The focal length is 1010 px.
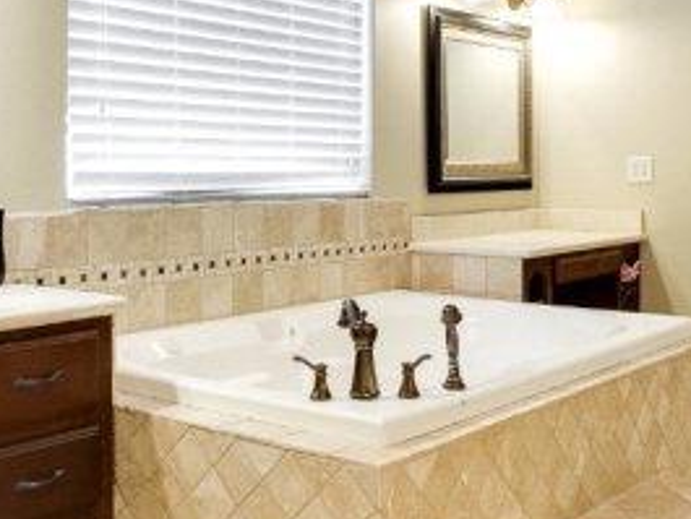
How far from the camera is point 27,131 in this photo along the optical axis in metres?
2.63

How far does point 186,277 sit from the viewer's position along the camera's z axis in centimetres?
301

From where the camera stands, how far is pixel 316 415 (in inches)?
80.1

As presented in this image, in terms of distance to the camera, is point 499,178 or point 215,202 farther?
point 499,178

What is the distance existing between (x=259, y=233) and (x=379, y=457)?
148cm

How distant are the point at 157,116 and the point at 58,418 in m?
1.14

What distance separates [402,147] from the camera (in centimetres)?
399

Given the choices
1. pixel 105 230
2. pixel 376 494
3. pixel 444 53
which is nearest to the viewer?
pixel 376 494

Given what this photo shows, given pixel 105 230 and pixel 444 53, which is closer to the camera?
pixel 105 230

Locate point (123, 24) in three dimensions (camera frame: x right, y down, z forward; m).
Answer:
(-0.65, -0.68, 2.87)

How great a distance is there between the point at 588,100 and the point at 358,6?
1452 mm

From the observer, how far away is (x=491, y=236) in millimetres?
4412

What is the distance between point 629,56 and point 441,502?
3.10m

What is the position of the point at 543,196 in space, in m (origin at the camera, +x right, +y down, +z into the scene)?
(0.93, -0.30, 4.85)

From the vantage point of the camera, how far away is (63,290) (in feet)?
8.04

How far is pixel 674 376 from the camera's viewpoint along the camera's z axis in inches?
112

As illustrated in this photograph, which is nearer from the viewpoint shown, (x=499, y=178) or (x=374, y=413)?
(x=374, y=413)

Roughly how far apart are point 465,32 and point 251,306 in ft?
5.57

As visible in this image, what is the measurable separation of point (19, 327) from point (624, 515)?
1.47m

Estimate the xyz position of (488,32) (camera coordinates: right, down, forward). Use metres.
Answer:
(0.62, -0.99, 4.40)

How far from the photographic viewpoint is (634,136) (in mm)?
4575

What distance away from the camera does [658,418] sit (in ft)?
9.18

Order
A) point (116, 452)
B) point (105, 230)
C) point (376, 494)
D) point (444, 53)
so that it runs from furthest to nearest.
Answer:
1. point (444, 53)
2. point (105, 230)
3. point (116, 452)
4. point (376, 494)
